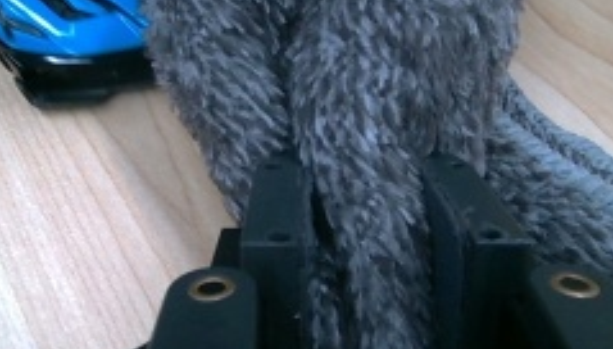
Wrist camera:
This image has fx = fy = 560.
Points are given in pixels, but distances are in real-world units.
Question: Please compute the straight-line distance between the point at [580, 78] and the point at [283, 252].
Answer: 109 millimetres

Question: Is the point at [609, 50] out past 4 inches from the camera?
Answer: yes

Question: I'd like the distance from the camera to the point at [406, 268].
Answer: 83 millimetres

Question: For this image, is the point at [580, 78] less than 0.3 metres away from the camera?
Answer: yes

